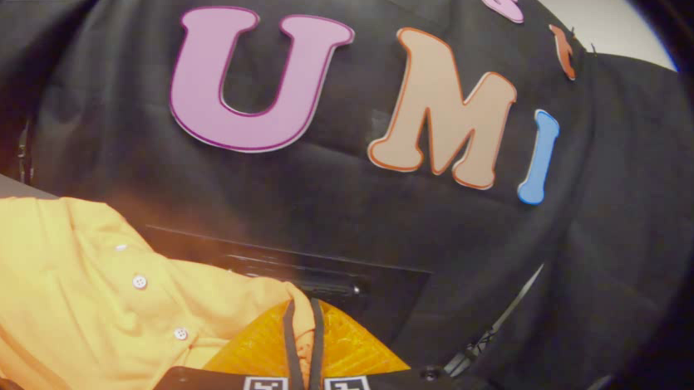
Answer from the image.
Query: So how far away from us is pixel column 509, row 277 in this picture?
Result: 63.8 cm.
Query: I'd like the distance from the camera to pixel column 534, row 182.
Result: 56.3 cm.
Query: Find the distance between pixel column 504, row 148 and the camera.
Result: 50.2 cm.
